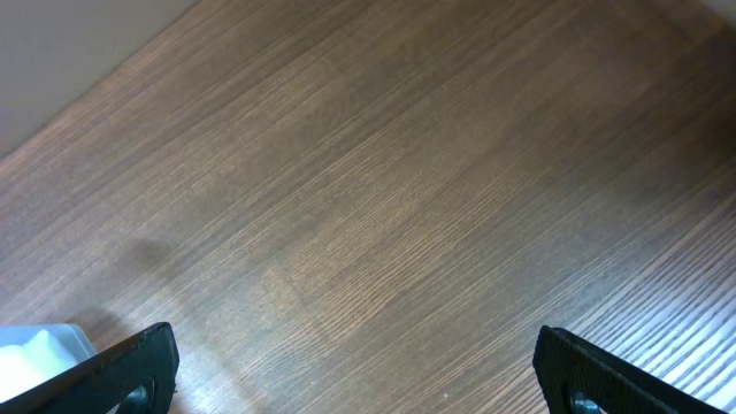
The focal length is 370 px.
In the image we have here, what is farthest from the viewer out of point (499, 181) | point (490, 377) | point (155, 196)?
point (155, 196)

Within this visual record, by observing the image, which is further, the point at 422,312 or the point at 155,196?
the point at 155,196

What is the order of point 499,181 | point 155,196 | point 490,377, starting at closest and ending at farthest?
point 490,377 → point 499,181 → point 155,196

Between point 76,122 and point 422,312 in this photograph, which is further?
point 76,122

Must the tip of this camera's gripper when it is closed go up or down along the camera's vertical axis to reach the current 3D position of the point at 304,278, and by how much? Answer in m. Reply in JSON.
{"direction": "down", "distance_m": 0.035}

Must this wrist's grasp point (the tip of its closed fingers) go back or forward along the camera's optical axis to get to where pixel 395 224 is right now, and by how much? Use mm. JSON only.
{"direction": "forward", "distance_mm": 264}

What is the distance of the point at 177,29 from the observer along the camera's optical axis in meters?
0.42

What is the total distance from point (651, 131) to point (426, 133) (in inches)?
8.40

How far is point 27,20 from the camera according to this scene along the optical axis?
1.061 ft

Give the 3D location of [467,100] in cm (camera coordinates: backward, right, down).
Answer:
(-37.3, 10.3, -10.5)

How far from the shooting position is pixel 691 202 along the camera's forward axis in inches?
13.32

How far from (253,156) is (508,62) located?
0.909ft

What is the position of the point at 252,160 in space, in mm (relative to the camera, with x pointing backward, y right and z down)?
(-383, -115, -46)

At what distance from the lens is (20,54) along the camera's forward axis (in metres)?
0.34

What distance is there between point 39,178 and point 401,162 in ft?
1.28

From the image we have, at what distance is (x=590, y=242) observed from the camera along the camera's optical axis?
0.34m

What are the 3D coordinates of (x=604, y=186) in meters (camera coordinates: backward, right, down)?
(-0.348, 0.225, -0.018)

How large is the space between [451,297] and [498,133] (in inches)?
6.47

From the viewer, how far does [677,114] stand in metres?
0.35

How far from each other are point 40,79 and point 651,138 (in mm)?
600

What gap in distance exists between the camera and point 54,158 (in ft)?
1.33

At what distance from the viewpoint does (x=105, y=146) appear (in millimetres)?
401

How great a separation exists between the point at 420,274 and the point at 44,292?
384mm

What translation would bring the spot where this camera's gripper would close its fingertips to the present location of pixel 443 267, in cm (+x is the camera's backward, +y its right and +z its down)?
(-25.4, 7.4, 2.3)

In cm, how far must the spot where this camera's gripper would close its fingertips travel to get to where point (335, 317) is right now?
26.6

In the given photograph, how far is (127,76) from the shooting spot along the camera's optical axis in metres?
0.41
